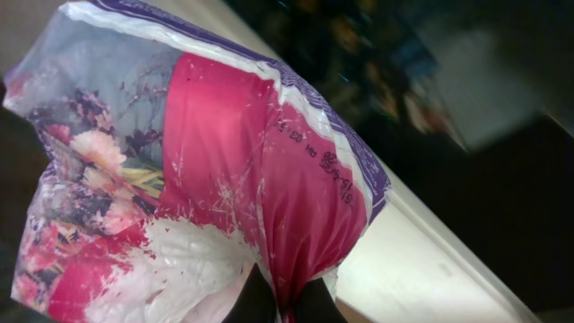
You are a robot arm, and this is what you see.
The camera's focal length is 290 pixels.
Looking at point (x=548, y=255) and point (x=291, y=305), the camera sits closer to point (x=291, y=305).
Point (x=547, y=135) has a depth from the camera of 101.3 cm.
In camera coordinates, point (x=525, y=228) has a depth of 86.1 cm.
